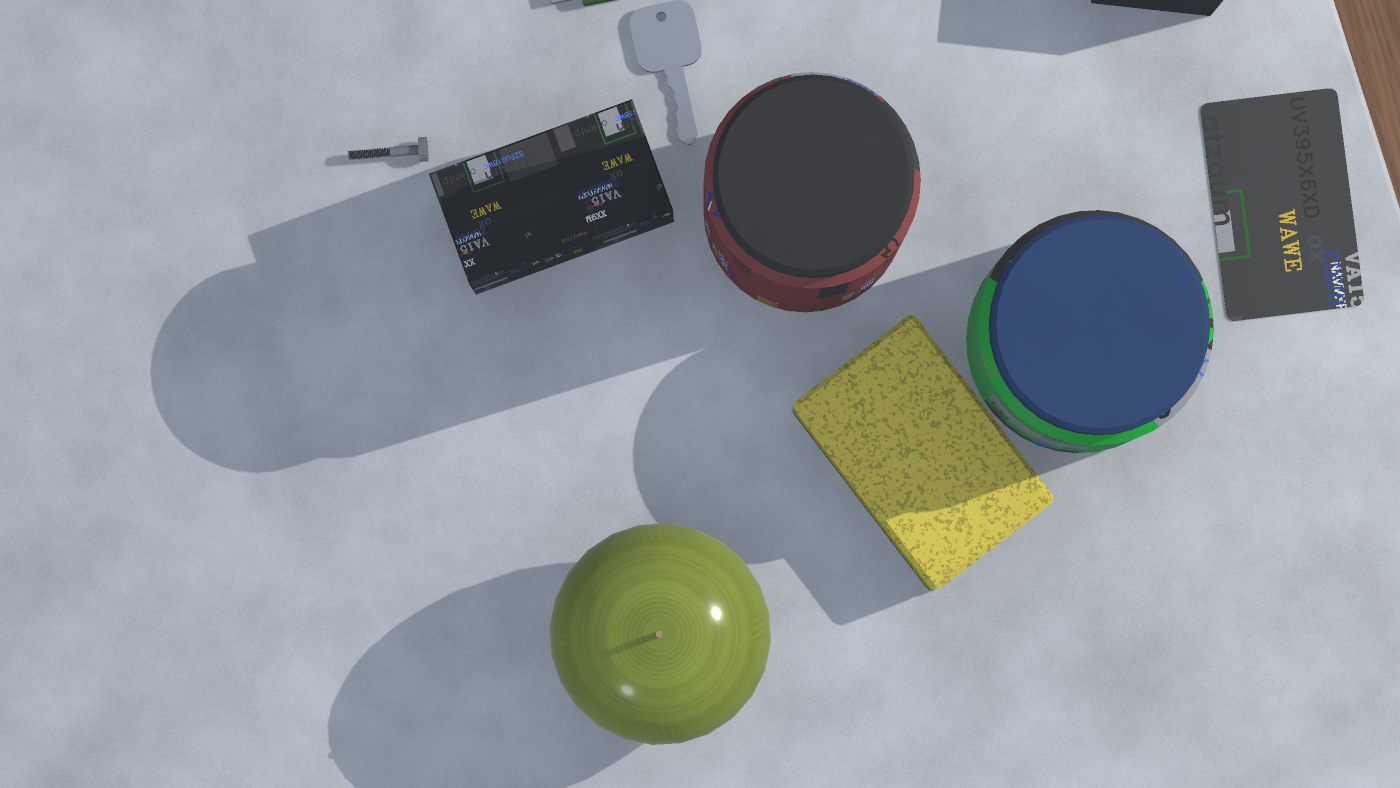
[request] I'd like the distance from the camera to the bolt at <394, 151>. Roughly is fine. Tell me briefly.
[reply] 1.7 metres from the camera.
[request] Depth of point <1007, 397> from the viewer? Roughly is fine. Tell me briefly.
[reply] I'd say 1.6 metres.
[request] How far is point <1135, 412> from me, looking through this camera? Roughly is fine. Tell me briefly.
[reply] 1.6 metres.
[request] What's the range from the camera to the jar at <809, 191>? Roughly is fine. Tell me briefly.
[reply] About 1.5 metres.
[request] how far the jar at <809, 191> from the bolt at <394, 151>
Roughly is fine. Tell me briefly.
[reply] Around 0.2 metres.
[request] Guess how far the box at <552, 197> is from the lens. Roughly is fine. Tell me briefly.
[reply] Around 1.6 metres.
[request] What's the z-distance of point <1008, 267> from the camera? Roughly is fine. Tell me briefly.
[reply] Depth: 1.6 metres.
